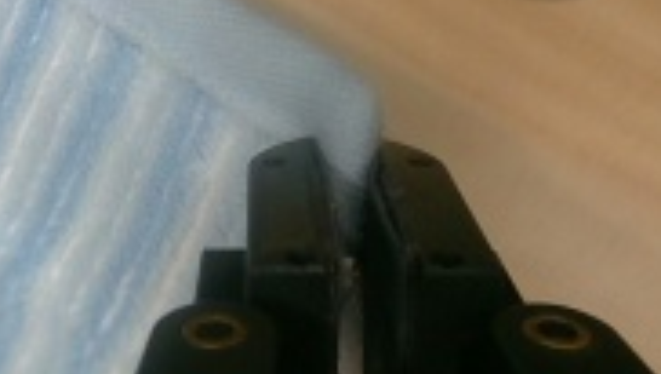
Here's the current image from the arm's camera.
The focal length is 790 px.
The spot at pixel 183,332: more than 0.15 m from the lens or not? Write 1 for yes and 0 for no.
0
